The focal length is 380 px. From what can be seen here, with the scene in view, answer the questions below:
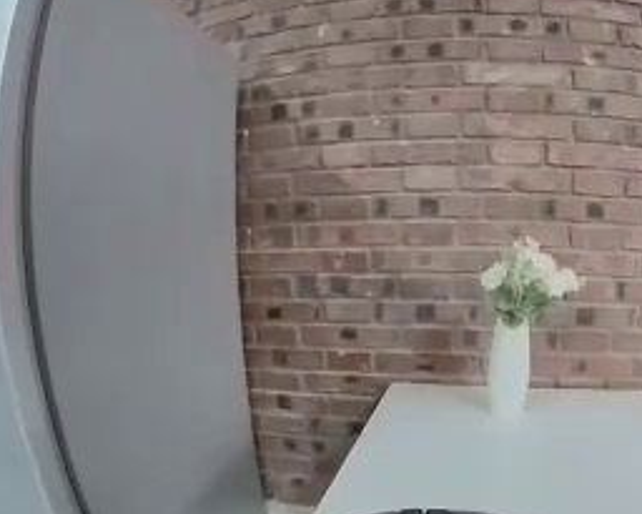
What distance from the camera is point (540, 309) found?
1.812 feet

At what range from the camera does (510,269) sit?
22.12 inches

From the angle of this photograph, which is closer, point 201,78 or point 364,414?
point 201,78

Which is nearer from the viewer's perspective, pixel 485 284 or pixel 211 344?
pixel 485 284

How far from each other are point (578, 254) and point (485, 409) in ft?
1.314

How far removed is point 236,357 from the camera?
2.918ft

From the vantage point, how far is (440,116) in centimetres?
80.1

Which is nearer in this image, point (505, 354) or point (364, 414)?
point (505, 354)

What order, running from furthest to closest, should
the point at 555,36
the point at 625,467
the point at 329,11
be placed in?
the point at 329,11 → the point at 555,36 → the point at 625,467

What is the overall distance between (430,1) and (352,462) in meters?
0.974

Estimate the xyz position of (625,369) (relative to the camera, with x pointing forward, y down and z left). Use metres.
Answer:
(0.655, 0.242, -0.688)

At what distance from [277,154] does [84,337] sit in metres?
0.597

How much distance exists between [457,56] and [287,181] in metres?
0.481

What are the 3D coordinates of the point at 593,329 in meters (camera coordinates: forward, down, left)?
(0.686, 0.147, -0.597)

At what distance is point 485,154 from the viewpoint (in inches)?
30.29

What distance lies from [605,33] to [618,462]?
0.906m

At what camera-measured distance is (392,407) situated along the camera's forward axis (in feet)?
2.323

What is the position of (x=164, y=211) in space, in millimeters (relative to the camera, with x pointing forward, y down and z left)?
(673, -81, 270)

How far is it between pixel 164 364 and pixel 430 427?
48.1 centimetres

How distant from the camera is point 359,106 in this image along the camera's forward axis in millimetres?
864

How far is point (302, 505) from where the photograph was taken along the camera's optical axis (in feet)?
3.166

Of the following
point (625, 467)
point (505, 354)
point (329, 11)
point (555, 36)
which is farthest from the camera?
point (329, 11)

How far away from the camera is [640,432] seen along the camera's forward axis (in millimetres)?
463
